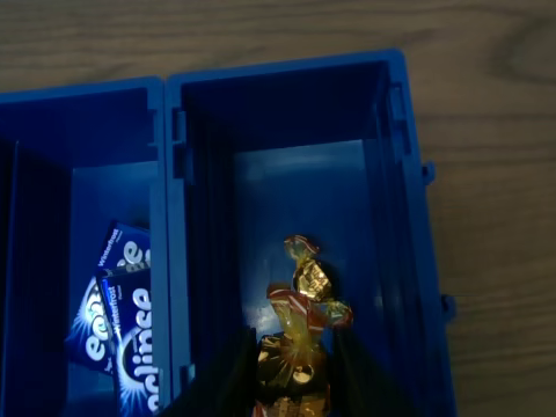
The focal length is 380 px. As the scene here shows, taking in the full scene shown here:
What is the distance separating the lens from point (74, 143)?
21.2 centimetres

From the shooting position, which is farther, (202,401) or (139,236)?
(139,236)

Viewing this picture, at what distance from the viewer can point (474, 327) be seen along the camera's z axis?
208 mm

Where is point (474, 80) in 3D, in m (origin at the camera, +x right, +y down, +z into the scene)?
(0.126, -0.083, 0.237)

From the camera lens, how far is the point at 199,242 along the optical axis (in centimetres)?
16.7

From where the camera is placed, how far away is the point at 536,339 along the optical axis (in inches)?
7.99

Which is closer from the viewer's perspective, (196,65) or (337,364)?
(337,364)

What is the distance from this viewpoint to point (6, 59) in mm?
271

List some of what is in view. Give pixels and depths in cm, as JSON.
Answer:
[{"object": "tray", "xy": [424, 174], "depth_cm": 14.9}]

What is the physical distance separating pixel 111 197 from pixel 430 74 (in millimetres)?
216

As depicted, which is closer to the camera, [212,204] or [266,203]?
[212,204]

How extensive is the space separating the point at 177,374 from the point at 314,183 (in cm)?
13.1

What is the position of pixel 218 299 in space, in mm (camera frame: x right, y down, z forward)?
(-28, 43, 180)

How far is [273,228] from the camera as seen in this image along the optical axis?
226mm

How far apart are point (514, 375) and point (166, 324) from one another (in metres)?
0.188

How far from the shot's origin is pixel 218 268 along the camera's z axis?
0.186m

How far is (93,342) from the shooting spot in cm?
19.7

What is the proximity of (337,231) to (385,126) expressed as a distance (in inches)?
2.90
